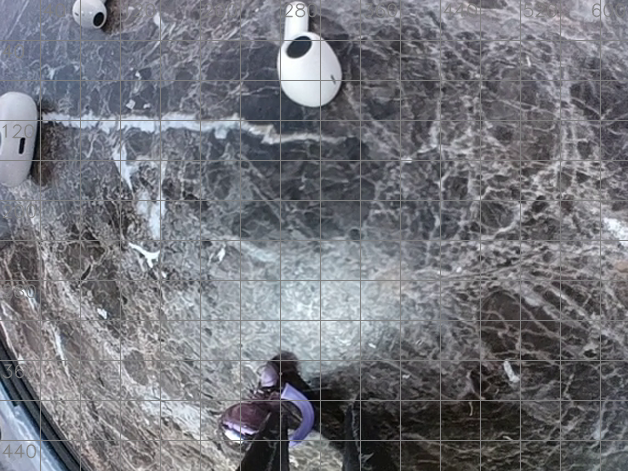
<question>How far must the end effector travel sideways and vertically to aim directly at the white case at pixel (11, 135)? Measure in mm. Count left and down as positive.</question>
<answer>159, -71</answer>
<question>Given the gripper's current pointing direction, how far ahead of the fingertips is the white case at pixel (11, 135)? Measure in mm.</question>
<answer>93</answer>
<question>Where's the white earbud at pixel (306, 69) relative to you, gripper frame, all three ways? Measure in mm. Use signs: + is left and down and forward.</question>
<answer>2, -87, 22</answer>
